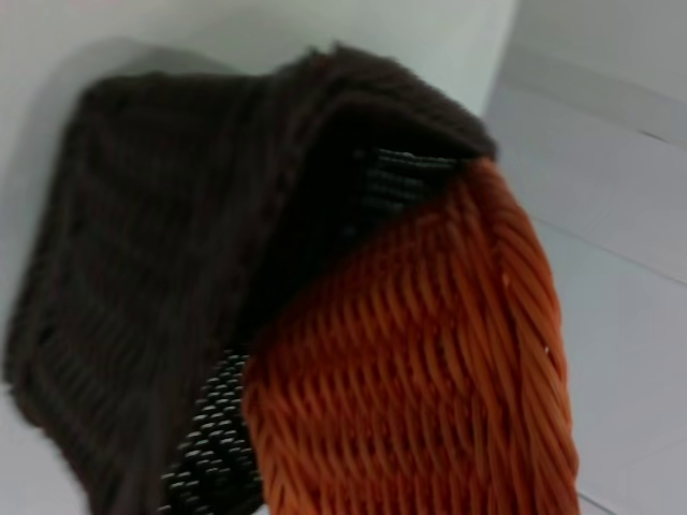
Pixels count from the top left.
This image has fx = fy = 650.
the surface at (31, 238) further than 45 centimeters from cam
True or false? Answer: false
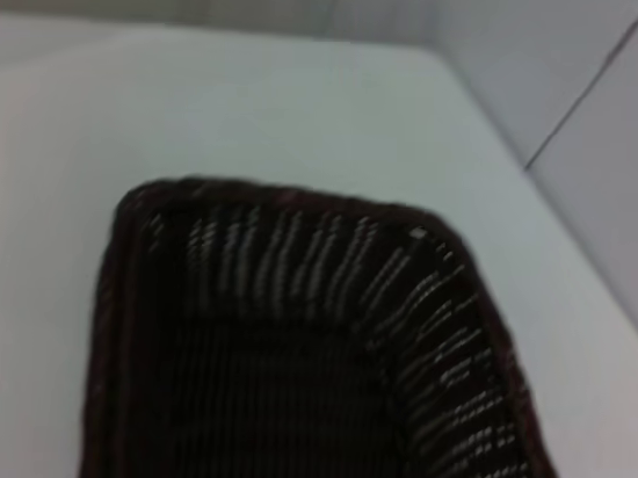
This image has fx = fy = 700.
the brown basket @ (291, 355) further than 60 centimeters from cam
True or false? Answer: false
